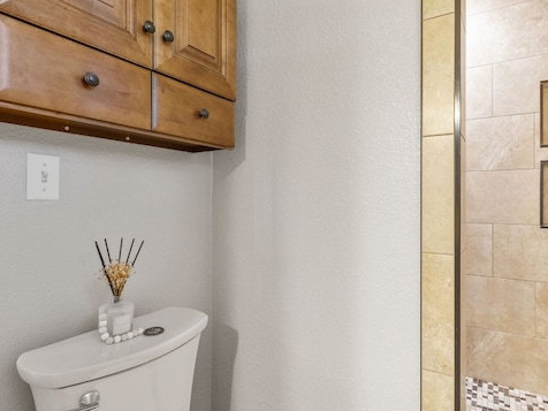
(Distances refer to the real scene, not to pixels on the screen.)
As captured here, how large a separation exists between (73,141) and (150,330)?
51 centimetres

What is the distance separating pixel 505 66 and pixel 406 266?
5.90ft

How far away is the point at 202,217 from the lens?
1284mm

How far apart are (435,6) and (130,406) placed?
116 centimetres

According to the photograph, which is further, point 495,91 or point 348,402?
point 495,91

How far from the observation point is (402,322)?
0.91 metres

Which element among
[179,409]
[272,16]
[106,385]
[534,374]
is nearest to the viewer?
[106,385]

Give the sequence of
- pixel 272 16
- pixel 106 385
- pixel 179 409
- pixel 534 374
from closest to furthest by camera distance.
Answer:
pixel 106 385
pixel 179 409
pixel 272 16
pixel 534 374

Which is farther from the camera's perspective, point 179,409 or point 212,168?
point 212,168

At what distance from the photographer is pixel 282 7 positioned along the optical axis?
1.13m

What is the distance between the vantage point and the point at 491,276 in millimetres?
2106

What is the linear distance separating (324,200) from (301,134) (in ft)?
0.70

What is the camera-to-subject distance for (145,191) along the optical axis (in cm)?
113

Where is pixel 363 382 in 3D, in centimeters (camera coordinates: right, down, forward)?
(24, 47, 97)

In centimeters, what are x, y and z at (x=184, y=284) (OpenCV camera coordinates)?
(-28, 26, 123)

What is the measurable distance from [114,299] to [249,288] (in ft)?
1.35

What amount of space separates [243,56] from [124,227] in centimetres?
65

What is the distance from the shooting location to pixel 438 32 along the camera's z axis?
0.85 metres

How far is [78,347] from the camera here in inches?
33.7

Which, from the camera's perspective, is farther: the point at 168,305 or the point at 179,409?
the point at 168,305

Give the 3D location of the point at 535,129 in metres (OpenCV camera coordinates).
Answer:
(1.45, -0.42, 1.96)

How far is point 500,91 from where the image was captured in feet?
6.79

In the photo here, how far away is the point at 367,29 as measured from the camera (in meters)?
0.97
